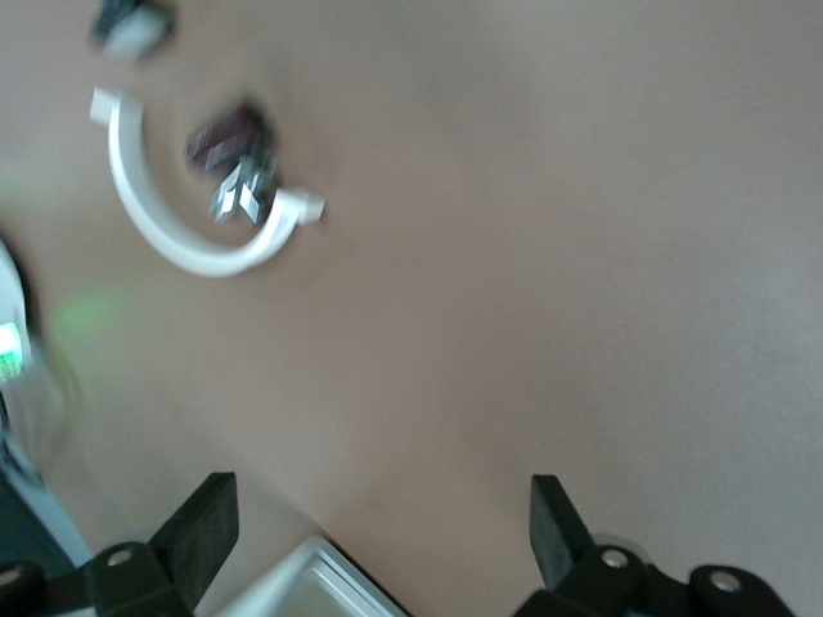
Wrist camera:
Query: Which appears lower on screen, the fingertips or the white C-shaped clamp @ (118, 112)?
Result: the fingertips
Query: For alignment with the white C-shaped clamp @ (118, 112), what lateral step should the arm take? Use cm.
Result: 21.0 to the left
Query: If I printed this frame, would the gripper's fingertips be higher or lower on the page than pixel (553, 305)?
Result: lower
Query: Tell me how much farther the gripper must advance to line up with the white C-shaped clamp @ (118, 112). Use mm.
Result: 220
